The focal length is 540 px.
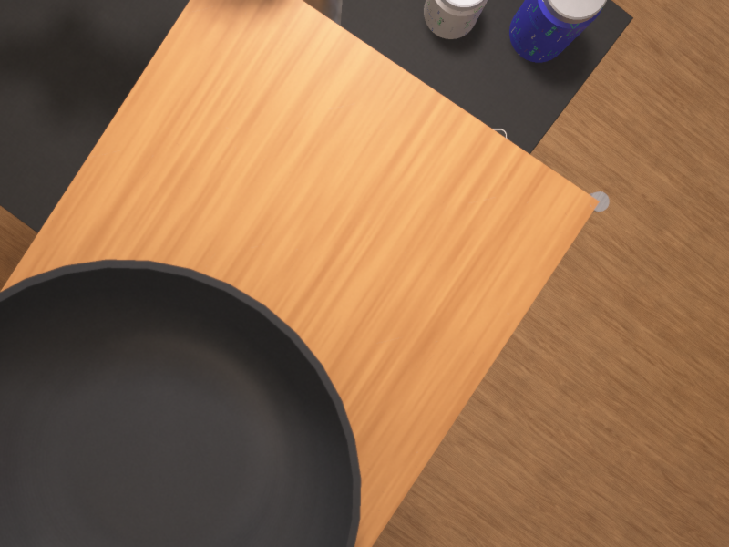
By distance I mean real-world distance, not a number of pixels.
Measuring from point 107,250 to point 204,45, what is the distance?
9.7cm

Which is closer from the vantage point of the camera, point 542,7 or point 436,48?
point 542,7

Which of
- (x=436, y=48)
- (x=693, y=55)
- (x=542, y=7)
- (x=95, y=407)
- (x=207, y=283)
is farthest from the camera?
(x=693, y=55)

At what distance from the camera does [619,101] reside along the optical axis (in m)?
1.719

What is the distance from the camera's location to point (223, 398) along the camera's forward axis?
23.3cm

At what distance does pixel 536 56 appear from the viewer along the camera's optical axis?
30.93 inches

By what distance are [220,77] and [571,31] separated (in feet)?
1.994

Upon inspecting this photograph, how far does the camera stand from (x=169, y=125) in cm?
23.4

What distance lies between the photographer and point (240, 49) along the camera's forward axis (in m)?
0.234

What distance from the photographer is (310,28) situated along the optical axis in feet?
0.768

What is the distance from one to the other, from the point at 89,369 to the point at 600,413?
5.892ft

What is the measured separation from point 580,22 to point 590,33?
0.156 m

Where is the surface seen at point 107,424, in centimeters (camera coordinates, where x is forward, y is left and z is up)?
(23.2, 11.0, -6.4)

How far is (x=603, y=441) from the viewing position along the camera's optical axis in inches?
68.83

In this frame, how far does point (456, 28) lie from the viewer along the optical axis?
30.08 inches

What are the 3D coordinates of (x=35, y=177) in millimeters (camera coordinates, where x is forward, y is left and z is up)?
(795, 479, 140)

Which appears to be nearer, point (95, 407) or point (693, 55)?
point (95, 407)

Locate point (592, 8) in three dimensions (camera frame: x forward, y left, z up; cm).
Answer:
(66.7, -27.9, 32.4)

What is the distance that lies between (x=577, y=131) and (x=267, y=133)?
5.545 feet

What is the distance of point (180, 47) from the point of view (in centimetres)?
23.3

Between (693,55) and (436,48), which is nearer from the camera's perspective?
(436,48)

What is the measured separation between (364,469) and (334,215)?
0.368 feet

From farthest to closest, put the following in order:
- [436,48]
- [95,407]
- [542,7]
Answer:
[436,48], [542,7], [95,407]
